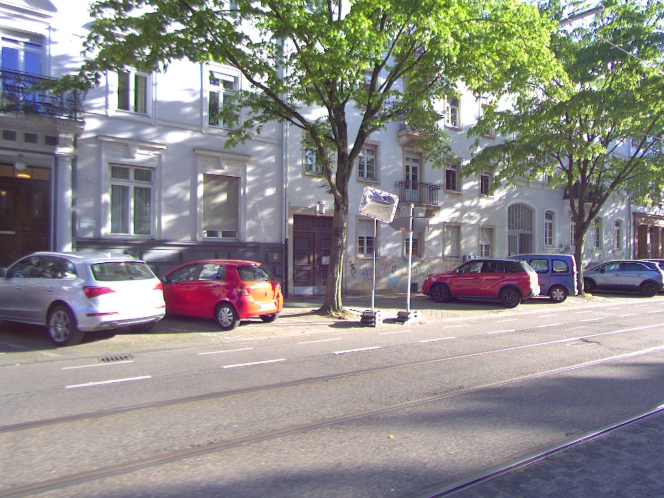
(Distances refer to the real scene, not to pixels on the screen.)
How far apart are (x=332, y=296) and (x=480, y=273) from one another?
19.7 ft

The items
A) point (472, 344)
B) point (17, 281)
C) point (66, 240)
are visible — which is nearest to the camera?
point (472, 344)

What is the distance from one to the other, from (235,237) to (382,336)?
8631mm

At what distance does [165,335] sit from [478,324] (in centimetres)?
739

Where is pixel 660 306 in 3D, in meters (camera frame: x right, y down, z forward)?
(11.11, 1.88, 14.79)

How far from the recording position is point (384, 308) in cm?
1414

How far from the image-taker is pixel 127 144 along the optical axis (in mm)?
14585

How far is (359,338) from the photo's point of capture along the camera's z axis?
31.0 feet

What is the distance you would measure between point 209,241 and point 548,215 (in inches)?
798

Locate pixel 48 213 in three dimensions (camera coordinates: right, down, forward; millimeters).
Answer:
(-9014, -1073, 15225)

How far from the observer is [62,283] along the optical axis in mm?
8720

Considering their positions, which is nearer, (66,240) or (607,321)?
(607,321)

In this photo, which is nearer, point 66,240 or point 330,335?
point 330,335

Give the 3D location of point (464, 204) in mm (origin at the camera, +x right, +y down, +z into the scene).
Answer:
(6643, -2109, 22493)

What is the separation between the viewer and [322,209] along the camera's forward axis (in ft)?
59.1

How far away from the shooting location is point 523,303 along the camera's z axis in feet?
51.7

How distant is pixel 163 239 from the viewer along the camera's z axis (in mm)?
15172

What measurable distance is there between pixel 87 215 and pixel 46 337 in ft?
18.8

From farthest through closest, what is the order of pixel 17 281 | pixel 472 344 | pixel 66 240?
pixel 66 240
pixel 17 281
pixel 472 344

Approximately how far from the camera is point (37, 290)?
888cm

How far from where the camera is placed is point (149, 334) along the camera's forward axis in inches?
391

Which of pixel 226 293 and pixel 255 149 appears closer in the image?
pixel 226 293

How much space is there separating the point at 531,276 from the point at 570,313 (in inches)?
92.1
